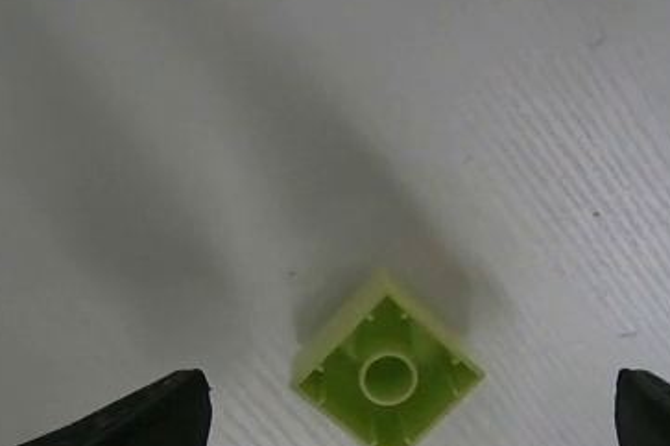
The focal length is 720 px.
I need the width of the yellow-green brick.
3.4 centimetres
